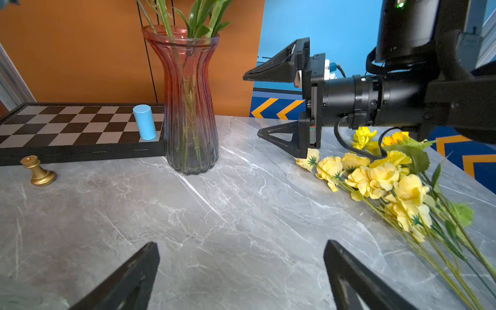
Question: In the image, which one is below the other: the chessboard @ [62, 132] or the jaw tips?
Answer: the jaw tips

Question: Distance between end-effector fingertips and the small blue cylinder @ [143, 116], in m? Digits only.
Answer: 0.301

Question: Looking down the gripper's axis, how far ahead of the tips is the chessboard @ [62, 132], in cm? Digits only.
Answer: 24.8

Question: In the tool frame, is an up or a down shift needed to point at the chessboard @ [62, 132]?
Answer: down

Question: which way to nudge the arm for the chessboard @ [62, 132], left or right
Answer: left

